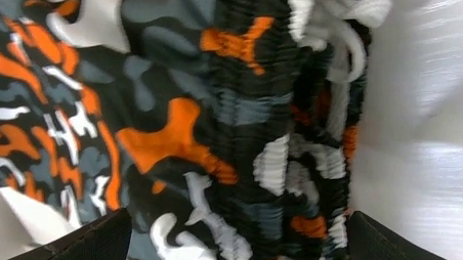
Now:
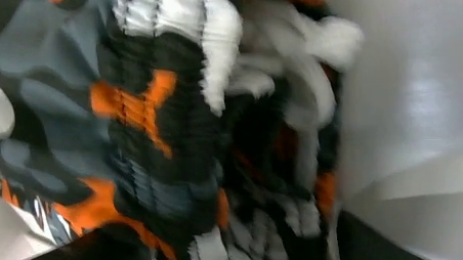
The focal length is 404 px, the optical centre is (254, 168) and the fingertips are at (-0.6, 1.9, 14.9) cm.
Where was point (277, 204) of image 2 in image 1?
[310, 155]
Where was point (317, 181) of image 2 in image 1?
[344, 132]
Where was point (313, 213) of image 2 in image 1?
[340, 159]
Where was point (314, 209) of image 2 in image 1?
[341, 155]
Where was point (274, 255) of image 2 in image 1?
[307, 194]
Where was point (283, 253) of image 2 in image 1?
[314, 193]
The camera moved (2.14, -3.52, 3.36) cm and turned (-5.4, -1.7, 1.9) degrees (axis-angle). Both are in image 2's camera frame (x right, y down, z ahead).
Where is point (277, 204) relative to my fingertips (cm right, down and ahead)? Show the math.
Same point in image 1: (310, 155)
Lens distortion: small
Corrected for the turn = (310, 155) rotated by (5.4, 1.7, -1.9) degrees = (322, 114)
Shift in y = 114 - 204 = -90 px
Pixels from centre = 114 - 168 = -54 px
Depth = (focal length · move down - pixels from centre · move ahead) / shift = (404 · (-3.52) - (-54) · 3.36) / (-90) = (-1422.08 - (-181.44)) / (-90) = -1240.64 / (-90) = 13.8 cm
Right of the camera = (x - centre x) · depth / focal length = (277 - 254) · 13.8 / 404 = 0.8 cm
Down from the camera = (y - centre y) · depth / focal length = (204 - 168) · 13.8 / 404 = 1.2 cm
From the fingertips = (right, down, depth) - fingertips = (0.8, 1.2, 13.8) - (-0.6, 1.9, 14.9) = (1.4, -0.7, -1.1) cm
Between the fingers? maybe
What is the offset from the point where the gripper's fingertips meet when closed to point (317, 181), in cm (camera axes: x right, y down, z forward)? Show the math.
Same point in image 1: (344, 132)
Lens distortion: small
Corrected for the turn = (344, 132) rotated by (5.4, 1.7, -1.9) degrees = (356, 90)
Shift in y = 90 - 181 = -91 px
Pixels from centre = 90 - 168 = -78 px
Depth = (focal length · move down - pixels from centre · move ahead) / shift = (404 · (-3.52) - (-78) · 3.36) / (-91) = (-1422.08 - (-262.08)) / (-91) = -1160 / (-91) = 12.7 cm
Right of the camera = (x - centre x) · depth / focal length = (317 - 254) · 12.7 / 404 = 2.0 cm
Down from the camera = (y - centre y) · depth / focal length = (181 - 168) · 12.7 / 404 = 0.4 cm
From the fingertips = (right, down, depth) - fingertips = (2.0, 0.4, 12.7) - (-0.6, 1.9, 14.9) = (2.6, -1.5, -2.2) cm
Between the fingers? no
